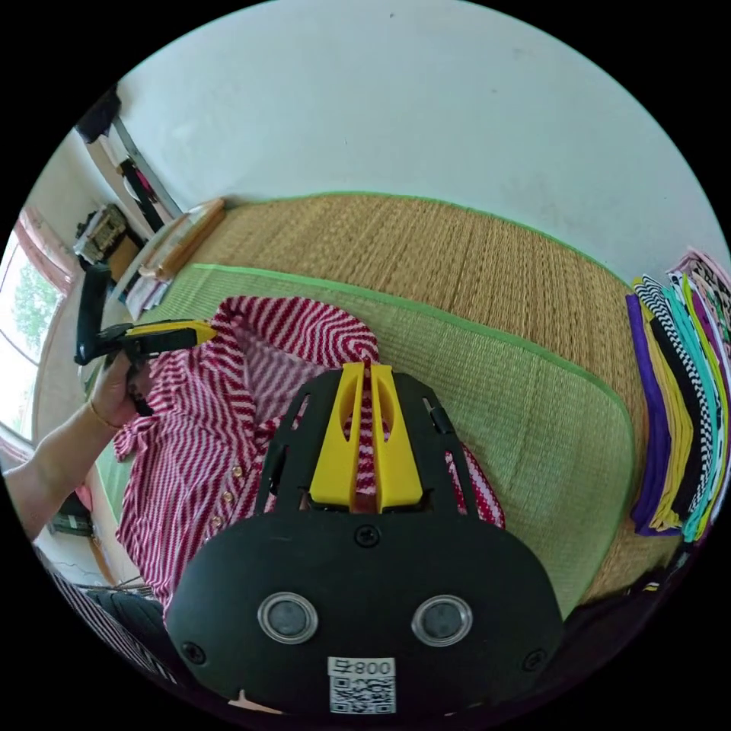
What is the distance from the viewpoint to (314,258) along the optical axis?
36.4 cm

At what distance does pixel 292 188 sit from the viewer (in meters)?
0.459

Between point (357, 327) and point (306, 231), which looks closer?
point (357, 327)

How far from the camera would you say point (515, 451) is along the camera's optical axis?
0.197m

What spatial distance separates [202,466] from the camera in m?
0.258

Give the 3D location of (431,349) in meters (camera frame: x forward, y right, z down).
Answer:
(0.259, 0.083, -0.028)

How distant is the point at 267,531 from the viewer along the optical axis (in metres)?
0.044

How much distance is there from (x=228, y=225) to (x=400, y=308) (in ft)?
2.229

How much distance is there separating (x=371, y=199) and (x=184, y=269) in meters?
0.616

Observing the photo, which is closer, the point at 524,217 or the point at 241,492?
the point at 241,492

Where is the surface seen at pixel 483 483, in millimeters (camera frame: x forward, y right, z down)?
(184, 123, 116)

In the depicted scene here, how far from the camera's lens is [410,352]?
26.2cm

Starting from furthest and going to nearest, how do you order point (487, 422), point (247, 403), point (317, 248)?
point (317, 248)
point (247, 403)
point (487, 422)

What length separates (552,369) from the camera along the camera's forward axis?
0.217 metres

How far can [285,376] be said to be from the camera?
0.285 m

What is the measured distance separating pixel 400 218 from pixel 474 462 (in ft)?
1.418

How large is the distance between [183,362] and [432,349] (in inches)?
17.36

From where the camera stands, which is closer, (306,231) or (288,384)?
(288,384)

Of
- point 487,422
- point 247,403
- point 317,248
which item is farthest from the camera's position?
point 317,248

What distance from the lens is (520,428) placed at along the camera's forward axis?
20.4 cm

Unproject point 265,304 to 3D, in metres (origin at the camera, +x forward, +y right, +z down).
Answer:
(0.303, -0.154, -0.104)

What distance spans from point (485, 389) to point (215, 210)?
3.109 feet

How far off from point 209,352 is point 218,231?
1.794ft
